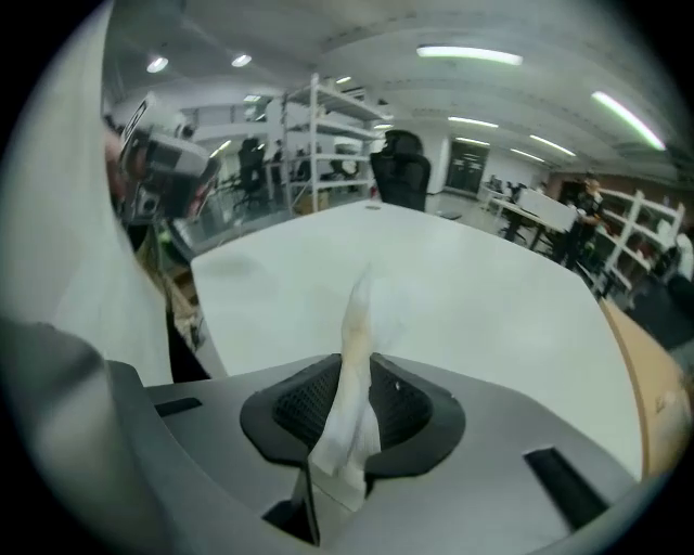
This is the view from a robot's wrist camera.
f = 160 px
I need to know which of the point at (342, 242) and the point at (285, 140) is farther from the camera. point at (285, 140)
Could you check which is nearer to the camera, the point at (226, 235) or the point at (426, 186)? point at (426, 186)
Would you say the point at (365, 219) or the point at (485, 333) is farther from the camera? point at (365, 219)
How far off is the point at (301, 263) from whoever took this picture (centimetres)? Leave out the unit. 24.4
